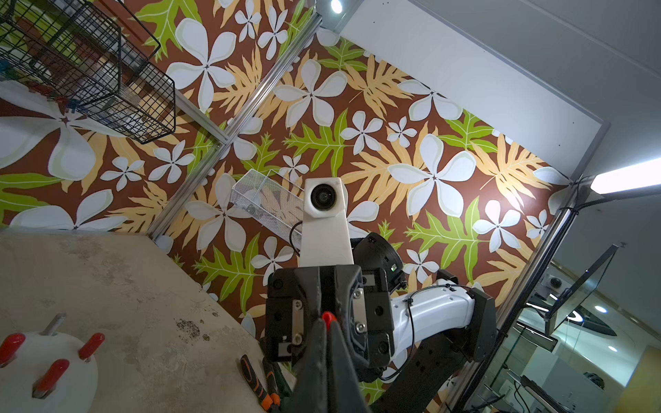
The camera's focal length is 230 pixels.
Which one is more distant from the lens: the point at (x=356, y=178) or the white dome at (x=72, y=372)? The point at (x=356, y=178)
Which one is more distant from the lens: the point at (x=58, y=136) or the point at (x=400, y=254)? The point at (x=400, y=254)
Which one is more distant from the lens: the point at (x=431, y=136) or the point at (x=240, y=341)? The point at (x=431, y=136)
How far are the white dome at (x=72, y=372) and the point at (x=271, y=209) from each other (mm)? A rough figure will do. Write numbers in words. Five hundred eighty-five millimetres
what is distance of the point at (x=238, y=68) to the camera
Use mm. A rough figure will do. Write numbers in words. Seven hundred twelve millimetres
